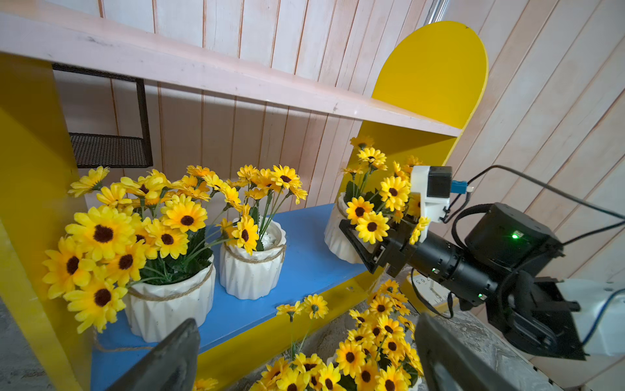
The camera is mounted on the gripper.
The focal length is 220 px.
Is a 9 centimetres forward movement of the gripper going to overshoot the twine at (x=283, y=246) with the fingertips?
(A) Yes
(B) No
B
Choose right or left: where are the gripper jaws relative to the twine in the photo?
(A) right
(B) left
A
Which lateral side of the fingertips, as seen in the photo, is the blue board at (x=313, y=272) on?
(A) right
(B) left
A
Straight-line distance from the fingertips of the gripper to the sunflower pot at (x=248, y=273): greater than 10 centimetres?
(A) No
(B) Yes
B
